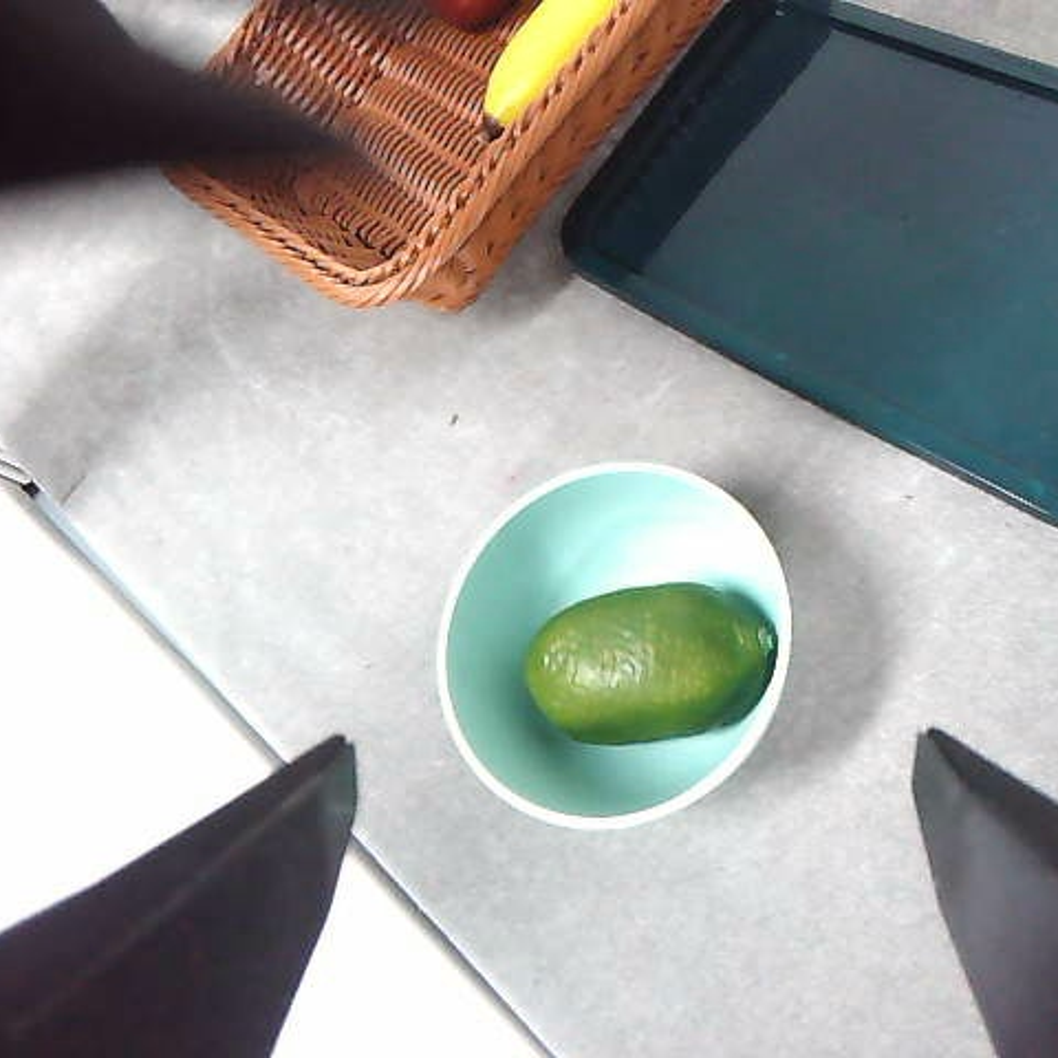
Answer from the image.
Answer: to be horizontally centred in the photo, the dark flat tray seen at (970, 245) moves left.
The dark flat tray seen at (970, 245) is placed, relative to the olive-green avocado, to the right in this shot.
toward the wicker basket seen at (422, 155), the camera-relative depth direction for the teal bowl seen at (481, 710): farther
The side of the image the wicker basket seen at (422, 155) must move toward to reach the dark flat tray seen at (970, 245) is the right.
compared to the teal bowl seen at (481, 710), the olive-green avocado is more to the right in this shot.
